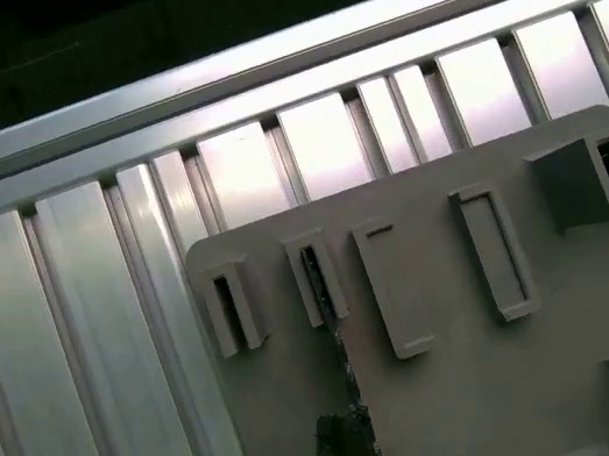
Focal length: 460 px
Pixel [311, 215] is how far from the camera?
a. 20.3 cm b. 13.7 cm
a.
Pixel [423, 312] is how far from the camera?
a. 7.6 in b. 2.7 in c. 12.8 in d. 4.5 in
a.
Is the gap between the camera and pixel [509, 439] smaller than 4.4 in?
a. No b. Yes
a.
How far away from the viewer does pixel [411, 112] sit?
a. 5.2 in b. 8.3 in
b.
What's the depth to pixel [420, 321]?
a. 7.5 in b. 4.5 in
a.
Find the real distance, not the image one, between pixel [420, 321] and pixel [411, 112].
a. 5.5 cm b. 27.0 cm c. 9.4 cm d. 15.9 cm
c.
